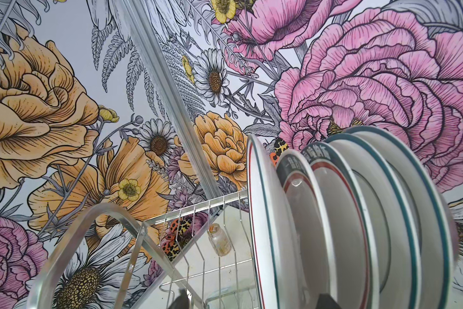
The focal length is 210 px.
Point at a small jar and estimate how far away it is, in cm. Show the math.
Pixel: (219, 240)
Edge pixels: (211, 223), (226, 254)
Span in the image = sqrt((226 - 211)**2 + (254 - 223)**2) = 34 px
Actual span ~ 10.1 cm
Distance = focal length * actual span / span in the image = 210 * 10.1 / 34 = 62.4 cm
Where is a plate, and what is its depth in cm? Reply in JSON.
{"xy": [434, 234], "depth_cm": 12.2}
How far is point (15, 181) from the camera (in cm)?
39.1
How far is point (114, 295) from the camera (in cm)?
57.7
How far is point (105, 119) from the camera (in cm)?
48.6
